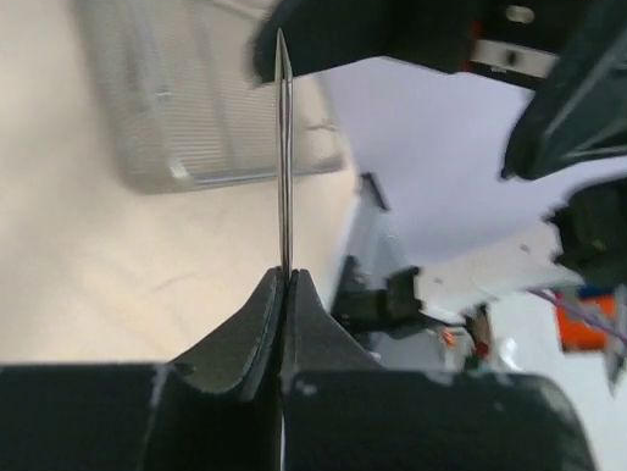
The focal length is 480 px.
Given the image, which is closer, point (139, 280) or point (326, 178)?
point (139, 280)

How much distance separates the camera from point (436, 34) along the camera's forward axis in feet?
0.628

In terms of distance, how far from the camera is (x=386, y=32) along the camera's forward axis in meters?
0.203

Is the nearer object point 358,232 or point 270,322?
point 270,322

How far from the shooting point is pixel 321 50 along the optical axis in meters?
0.177

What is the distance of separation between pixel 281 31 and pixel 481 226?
85.6 centimetres

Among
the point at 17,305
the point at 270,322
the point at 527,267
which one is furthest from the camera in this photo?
the point at 527,267

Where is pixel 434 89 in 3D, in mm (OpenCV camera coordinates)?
(199, -239, 780)

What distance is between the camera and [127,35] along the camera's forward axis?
361 millimetres

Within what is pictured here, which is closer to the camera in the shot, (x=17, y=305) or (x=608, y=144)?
(x=608, y=144)

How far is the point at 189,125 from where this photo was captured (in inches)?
19.03

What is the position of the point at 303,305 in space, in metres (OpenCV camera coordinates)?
(-0.002, 0.016, 0.108)

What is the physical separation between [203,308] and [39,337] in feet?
0.519

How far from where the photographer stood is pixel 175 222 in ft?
1.443

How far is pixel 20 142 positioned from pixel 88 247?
87 millimetres

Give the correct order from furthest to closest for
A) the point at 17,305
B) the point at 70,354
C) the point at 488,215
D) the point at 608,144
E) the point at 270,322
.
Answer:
the point at 488,215 > the point at 70,354 > the point at 17,305 > the point at 608,144 > the point at 270,322

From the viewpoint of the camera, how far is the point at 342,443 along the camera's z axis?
0.030 m

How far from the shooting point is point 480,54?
0.623ft

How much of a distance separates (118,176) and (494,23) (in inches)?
12.37

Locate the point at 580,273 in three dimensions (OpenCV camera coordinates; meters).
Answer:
(0.261, 0.037, 0.469)

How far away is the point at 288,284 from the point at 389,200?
2.777 feet

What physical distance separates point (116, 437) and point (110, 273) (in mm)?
369

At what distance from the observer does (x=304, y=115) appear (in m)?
0.673
